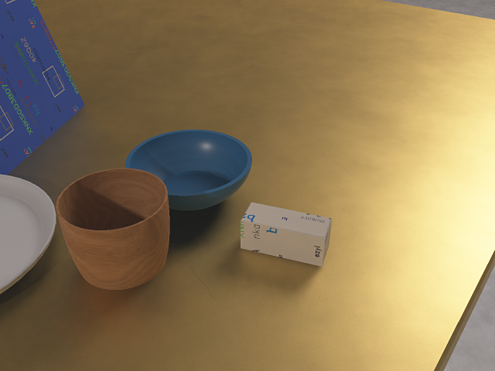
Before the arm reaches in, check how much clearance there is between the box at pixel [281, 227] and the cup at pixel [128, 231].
Approximately 4.4 centimeters
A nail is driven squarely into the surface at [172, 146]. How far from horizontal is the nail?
Approximately 29°
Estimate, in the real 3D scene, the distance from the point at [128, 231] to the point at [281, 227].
Approximately 9.5 centimeters
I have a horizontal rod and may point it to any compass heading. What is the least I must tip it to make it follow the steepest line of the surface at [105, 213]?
Approximately 83°
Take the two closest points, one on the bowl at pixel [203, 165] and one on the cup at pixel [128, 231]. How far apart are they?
Approximately 0.5 centimeters
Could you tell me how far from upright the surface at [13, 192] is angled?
Approximately 64°
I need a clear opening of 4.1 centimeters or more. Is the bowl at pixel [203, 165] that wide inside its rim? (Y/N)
Y
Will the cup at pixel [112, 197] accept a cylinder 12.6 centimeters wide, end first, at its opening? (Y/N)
N
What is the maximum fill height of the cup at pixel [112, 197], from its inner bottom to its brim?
Approximately 4.3 centimeters
